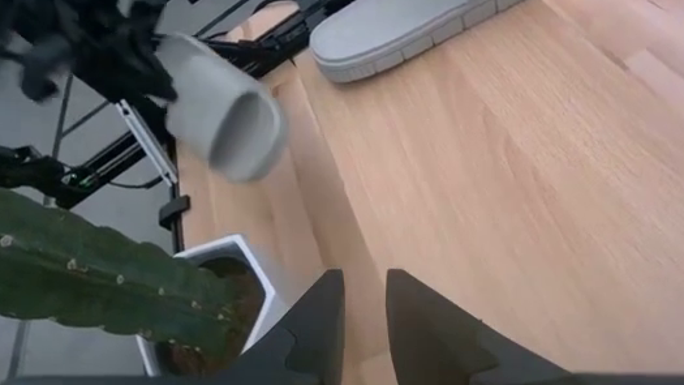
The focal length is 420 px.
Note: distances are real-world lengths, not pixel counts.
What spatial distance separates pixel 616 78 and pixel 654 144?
0.172 ft

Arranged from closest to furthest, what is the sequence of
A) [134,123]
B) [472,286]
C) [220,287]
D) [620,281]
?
[620,281]
[472,286]
[220,287]
[134,123]

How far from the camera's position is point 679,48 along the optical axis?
0.412 m

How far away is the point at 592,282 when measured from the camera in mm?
221

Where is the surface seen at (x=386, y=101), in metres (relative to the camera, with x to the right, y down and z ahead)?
(0.036, -0.074, 0.347)

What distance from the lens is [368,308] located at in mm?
426

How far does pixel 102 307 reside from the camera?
0.252m

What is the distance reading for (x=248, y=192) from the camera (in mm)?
587

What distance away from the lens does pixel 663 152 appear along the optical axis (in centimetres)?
23.6

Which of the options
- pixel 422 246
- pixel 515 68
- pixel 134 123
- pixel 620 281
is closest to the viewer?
pixel 620 281

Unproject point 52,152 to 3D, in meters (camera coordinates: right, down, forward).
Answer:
(-2.069, -0.289, 2.950)

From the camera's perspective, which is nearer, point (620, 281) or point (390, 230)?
point (620, 281)

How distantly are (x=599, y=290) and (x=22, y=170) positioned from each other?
844mm

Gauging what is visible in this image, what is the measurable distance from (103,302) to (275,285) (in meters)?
0.127

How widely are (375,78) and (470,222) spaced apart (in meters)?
0.159

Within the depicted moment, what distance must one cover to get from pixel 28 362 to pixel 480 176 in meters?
2.594

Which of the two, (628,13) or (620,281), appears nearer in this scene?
(620,281)

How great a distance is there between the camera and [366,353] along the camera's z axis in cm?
40.6

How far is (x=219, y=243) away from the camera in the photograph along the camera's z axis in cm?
36.9

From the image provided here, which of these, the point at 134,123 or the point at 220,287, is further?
the point at 134,123

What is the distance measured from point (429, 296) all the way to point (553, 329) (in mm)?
167

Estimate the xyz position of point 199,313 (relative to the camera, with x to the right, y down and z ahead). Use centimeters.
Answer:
(-10.5, 8.9, 30.4)

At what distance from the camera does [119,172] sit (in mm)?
768
